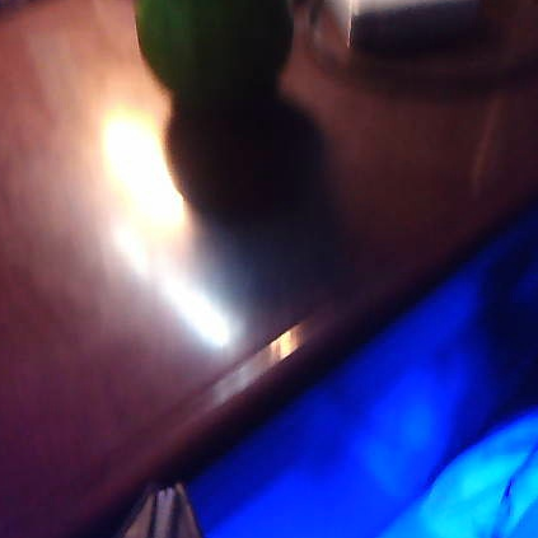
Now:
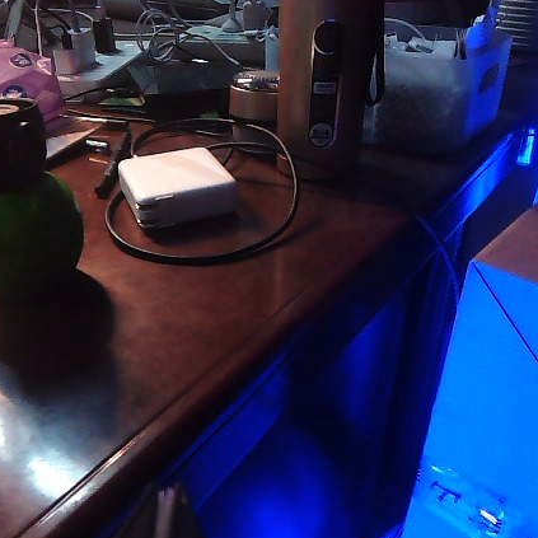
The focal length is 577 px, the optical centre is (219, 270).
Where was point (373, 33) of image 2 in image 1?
out of view
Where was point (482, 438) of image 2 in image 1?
out of view
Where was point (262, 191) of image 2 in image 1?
[505, 8]
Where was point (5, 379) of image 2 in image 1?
[200, 204]
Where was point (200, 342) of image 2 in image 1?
[435, 188]
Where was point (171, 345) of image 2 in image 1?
[396, 187]
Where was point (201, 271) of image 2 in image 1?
[429, 102]
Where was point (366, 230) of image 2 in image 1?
out of view
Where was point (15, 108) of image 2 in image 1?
out of view
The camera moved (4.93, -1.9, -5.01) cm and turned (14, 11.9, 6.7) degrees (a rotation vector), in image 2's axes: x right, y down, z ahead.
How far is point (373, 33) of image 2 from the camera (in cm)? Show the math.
Match in image 1: out of view, so can't triangulate
Depth by eye ≈ 45.8 cm
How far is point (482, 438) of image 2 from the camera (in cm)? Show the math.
Match in image 1: out of view, so can't triangulate
Depth by eye ≈ 37.3 cm
